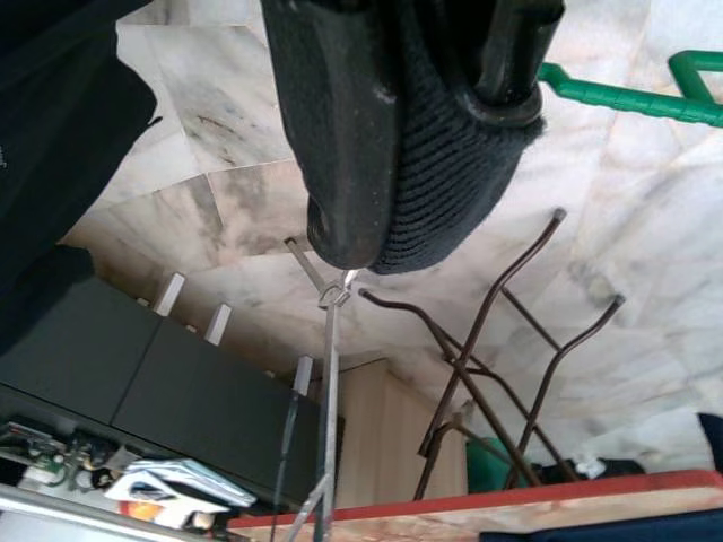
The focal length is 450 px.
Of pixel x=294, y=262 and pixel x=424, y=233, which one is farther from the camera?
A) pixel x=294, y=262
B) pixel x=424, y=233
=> A) pixel x=294, y=262
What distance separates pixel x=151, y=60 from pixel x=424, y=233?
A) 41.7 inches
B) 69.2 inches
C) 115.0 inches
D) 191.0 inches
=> A) 41.7 inches
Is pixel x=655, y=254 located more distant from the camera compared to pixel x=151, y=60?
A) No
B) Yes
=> B) Yes
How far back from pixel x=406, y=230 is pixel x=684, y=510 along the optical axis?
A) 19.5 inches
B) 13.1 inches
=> A) 19.5 inches
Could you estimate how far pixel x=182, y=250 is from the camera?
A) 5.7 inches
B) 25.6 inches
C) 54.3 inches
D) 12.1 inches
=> C) 54.3 inches
